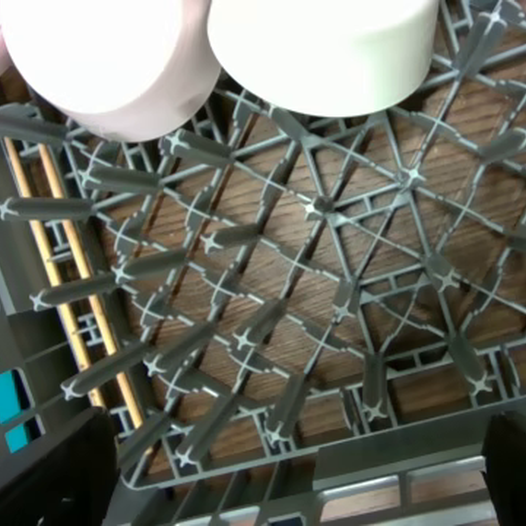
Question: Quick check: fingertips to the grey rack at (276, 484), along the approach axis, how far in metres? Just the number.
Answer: 0.145

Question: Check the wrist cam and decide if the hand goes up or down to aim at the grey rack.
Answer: down

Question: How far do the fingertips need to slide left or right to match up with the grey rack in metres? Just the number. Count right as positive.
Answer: -0.016

